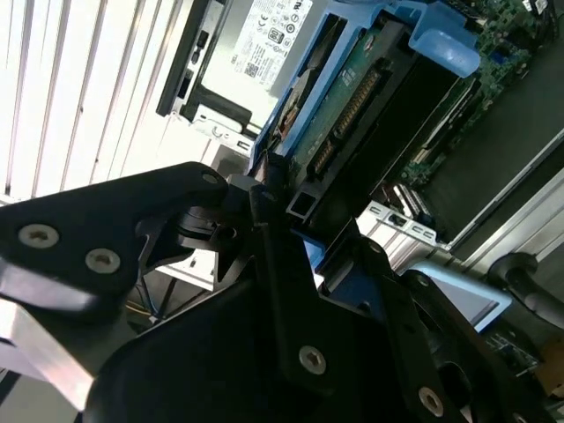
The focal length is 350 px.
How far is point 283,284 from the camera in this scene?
7.9 centimetres

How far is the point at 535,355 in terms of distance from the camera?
190.3 centimetres

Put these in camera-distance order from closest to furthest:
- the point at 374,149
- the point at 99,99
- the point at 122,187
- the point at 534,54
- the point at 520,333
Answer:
the point at 122,187 → the point at 374,149 → the point at 534,54 → the point at 99,99 → the point at 520,333

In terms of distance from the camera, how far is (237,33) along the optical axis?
0.942ft

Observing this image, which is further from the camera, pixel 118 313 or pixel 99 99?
pixel 99 99

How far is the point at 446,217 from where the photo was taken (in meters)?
0.42

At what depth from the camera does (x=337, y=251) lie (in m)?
0.13

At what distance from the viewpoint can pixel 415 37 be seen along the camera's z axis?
0.09m

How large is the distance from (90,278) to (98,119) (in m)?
0.51

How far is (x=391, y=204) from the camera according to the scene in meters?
0.38

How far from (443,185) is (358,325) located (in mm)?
431

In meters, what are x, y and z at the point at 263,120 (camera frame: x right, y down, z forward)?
(-0.016, -0.084, 0.327)

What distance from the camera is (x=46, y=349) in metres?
0.06

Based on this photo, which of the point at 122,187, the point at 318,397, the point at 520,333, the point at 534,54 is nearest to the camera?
the point at 318,397

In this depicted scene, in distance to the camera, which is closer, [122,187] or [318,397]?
[318,397]

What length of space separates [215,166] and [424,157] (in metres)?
0.30

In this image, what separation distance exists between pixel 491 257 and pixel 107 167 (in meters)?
0.66

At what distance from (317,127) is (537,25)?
37.7 centimetres

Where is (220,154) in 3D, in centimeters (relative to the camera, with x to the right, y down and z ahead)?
(-8.7, -8.1, 51.4)

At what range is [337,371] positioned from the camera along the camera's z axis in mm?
66

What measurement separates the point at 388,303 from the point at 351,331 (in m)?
0.01

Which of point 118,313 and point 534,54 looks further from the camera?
point 534,54

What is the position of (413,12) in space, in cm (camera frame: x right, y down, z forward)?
(3.9, -5.8, 10.2)
